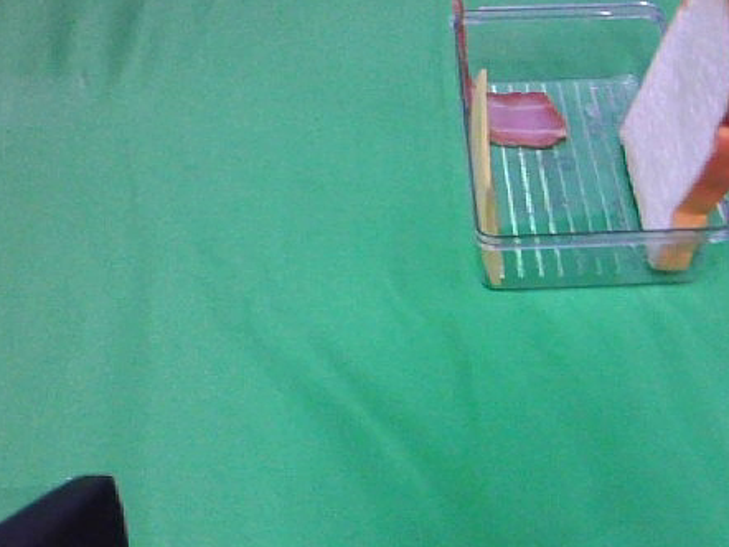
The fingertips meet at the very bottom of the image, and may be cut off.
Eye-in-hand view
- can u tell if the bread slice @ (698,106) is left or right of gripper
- right
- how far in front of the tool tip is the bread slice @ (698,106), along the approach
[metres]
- about 0.309 m
